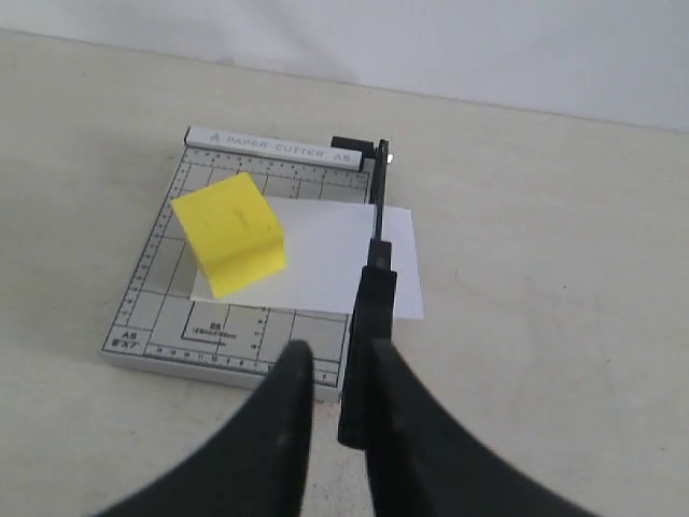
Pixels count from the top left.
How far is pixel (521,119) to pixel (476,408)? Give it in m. The distance is about 0.327 m.
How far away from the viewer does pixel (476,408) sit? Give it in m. Roughly 0.409 m from the viewpoint.
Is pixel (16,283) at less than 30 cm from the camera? no
